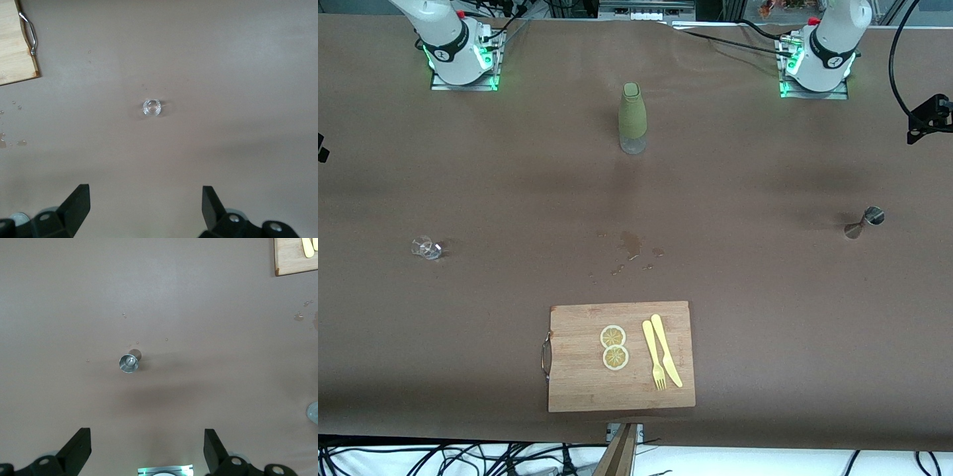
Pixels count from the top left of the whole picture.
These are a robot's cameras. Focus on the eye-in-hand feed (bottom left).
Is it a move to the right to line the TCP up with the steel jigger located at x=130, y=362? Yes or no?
No
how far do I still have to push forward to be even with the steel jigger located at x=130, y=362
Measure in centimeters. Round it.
Around 34 cm
